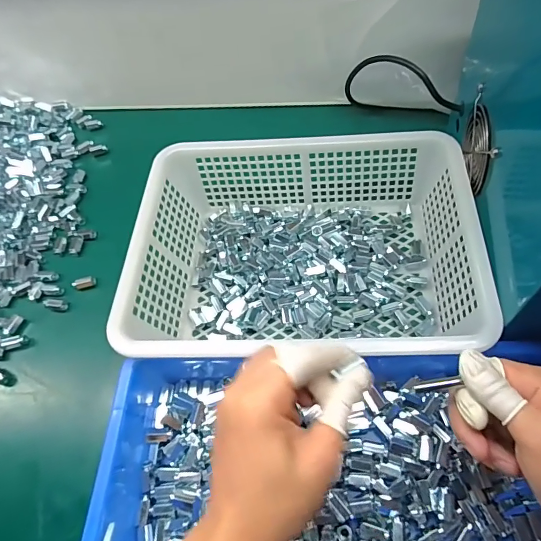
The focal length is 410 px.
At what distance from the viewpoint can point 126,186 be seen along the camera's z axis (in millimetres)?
555

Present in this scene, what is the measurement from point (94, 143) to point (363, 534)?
55.8 centimetres

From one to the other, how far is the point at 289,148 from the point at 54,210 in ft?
1.004

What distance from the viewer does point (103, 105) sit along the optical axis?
626 mm

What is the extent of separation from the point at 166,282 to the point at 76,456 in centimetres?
17.2

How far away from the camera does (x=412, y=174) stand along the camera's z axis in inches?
17.07

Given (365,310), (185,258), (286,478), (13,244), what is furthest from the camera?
(13,244)

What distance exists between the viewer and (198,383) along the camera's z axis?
39.8 centimetres

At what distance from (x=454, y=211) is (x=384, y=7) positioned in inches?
9.12

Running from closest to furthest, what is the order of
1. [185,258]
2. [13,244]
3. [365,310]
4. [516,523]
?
[516,523] < [365,310] < [185,258] < [13,244]

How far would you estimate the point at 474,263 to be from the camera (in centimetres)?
33.3

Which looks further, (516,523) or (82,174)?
(82,174)

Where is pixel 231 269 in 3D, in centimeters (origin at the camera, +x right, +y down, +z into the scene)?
(-3.9, -0.2, 44.6)

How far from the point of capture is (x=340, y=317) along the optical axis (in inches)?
16.23

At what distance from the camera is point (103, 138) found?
599mm

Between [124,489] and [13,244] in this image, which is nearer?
[124,489]

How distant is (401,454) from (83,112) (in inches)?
24.01

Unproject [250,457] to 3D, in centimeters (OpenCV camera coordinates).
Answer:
(-0.9, 9.7, 22.2)

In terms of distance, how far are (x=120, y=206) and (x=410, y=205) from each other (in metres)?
0.359

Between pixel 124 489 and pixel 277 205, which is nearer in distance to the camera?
pixel 124 489

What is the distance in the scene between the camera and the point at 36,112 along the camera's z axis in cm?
61.7

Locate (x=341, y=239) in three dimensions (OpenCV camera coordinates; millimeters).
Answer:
(79, -35, 441)

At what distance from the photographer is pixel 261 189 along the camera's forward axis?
18.57 inches
